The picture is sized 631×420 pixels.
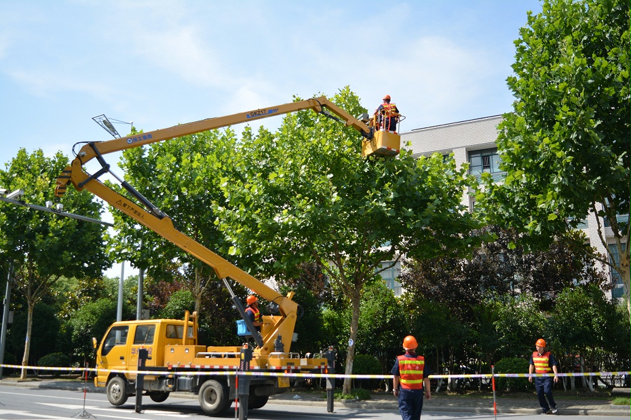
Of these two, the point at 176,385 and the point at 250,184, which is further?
the point at 250,184

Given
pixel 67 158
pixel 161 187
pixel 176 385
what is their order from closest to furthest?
1. pixel 176 385
2. pixel 161 187
3. pixel 67 158

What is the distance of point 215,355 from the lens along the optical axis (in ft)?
46.1

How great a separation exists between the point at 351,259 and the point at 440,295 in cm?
391

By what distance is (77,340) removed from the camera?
3003 centimetres

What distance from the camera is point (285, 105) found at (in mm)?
16812

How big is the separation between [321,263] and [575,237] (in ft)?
29.1

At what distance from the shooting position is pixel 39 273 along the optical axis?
1047 inches

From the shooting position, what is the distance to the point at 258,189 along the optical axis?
1759cm

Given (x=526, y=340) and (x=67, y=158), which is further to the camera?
(x=67, y=158)

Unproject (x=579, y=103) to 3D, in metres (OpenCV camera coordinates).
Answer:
(6.33, -2.54, 14.06)

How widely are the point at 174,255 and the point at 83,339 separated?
35.9 ft

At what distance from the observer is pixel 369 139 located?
1653cm

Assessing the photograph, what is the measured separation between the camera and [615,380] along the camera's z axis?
19.3 meters

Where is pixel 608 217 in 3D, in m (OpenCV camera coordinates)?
(8.00, 0.21, 16.05)

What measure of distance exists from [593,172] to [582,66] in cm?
262

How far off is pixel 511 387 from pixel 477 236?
16.8ft

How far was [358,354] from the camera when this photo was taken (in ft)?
69.4

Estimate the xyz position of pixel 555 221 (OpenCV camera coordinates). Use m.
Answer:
(6.24, 0.29, 15.30)

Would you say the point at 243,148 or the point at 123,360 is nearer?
the point at 123,360

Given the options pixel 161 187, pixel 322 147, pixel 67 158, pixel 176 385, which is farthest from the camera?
pixel 67 158

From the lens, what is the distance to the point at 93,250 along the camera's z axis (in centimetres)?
2752

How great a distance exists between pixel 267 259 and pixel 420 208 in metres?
5.56
